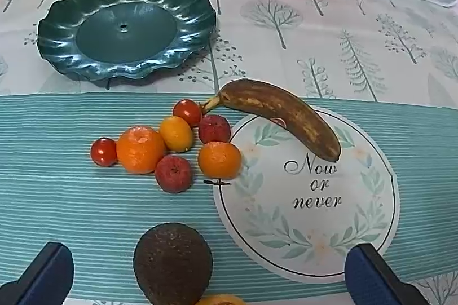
Please work out how wide the avocado at (171, 268) is. Round it. Close to 6 cm.
Depth to the brown-spotted banana at (280, 116), please. Round it. 36 cm, roughly.
Which is at less depth: the avocado at (171, 268) or the dark green scalloped plate at (126, 30)? It looks like the avocado is nearer.
